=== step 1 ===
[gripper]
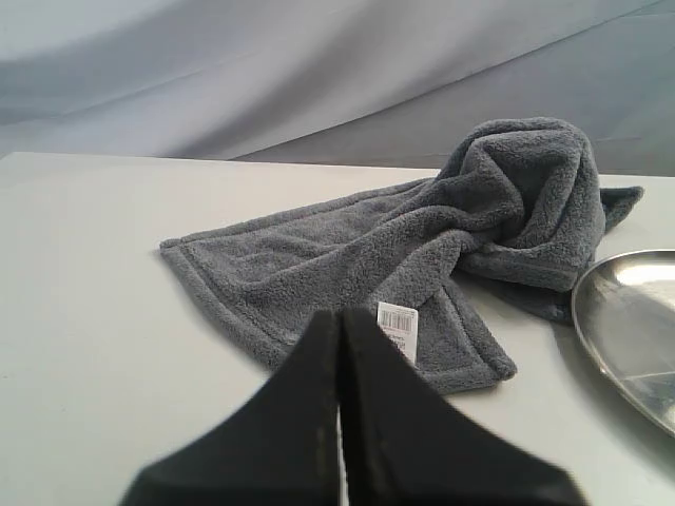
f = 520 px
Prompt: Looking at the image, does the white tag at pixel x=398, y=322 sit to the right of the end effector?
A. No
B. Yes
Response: B

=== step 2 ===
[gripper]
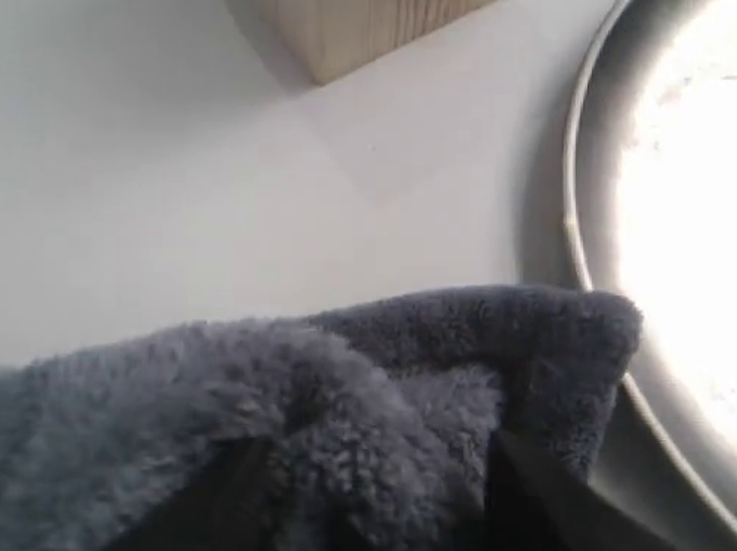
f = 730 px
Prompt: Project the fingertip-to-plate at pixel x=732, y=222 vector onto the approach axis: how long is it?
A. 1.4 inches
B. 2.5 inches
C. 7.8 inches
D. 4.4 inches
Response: D

